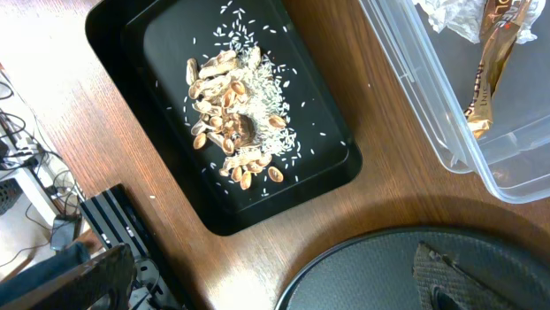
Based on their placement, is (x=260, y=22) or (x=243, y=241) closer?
(x=260, y=22)

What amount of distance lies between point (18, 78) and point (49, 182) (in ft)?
4.612

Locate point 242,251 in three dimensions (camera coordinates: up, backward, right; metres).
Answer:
(-0.124, -0.371, -0.042)

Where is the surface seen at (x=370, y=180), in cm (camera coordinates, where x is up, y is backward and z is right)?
(-2.8, -31.9, 10.7)

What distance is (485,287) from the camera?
0.064 m

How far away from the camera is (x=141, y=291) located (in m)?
0.383

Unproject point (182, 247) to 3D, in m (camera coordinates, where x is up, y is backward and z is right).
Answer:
(-0.124, -0.385, -0.124)

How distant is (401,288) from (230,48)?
0.342m

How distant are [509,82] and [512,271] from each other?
0.208 meters

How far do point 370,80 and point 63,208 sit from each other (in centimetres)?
175.7

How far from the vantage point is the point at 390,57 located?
282mm

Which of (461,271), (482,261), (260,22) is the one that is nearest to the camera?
(461,271)

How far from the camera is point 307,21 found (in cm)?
28.7

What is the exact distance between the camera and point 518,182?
292mm

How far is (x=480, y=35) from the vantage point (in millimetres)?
250

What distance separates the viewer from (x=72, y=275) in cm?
7.0

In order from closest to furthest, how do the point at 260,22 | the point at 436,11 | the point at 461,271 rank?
the point at 461,271, the point at 436,11, the point at 260,22

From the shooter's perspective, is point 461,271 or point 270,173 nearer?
point 461,271

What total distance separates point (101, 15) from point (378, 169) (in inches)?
12.98

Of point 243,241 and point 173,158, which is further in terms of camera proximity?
point 243,241

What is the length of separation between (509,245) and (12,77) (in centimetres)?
62.0

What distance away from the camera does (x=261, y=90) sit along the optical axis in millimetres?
307

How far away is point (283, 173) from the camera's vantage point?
0.331 meters
